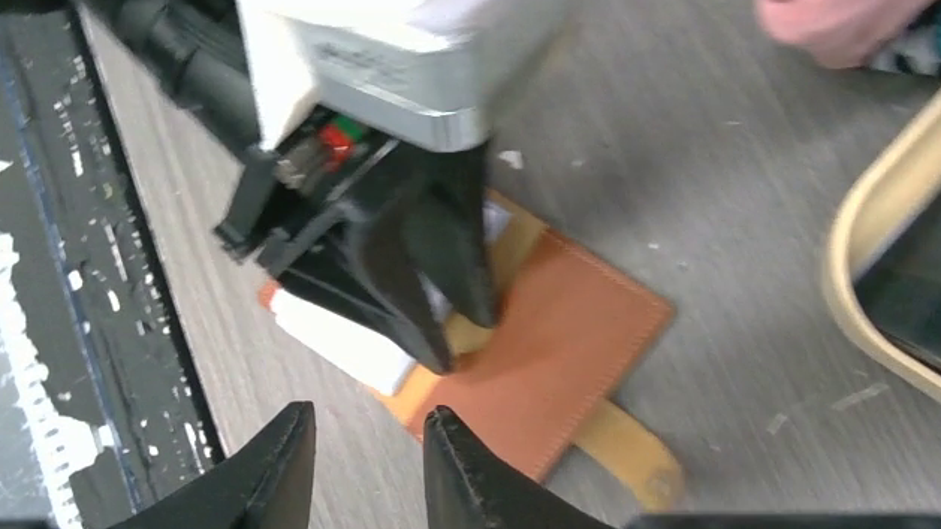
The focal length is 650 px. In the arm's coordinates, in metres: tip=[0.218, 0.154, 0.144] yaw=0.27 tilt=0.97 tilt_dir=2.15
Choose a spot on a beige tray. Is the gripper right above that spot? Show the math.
Beige tray: pixel (902, 180)
Spot straight below the gripper: (494, 392)
Gap right in the picture ≈ 0.131 m
Gap up in the picture ≈ 0.069 m
Picture right, in the arm's axes = (cos(yaw), sin(yaw)) = (cos(0.27), sin(0.27)) = (0.964, 0.267)
Picture up, in the arm's axes = (-sin(yaw), cos(yaw)) = (-0.267, 0.964)
Move = gap right × picture right + gap up × picture up = 0.131 × (0.964, 0.267) + 0.069 × (-0.267, 0.964) = (0.108, 0.101) m
Target = tip + move = (0.218, 0.154) + (0.108, 0.101) = (0.326, 0.255) m
Length of the move = √(0.108² + 0.101²) = 0.148 m
Lined up (within 0.02 m)? 0.148 ≥ 0.02, so no
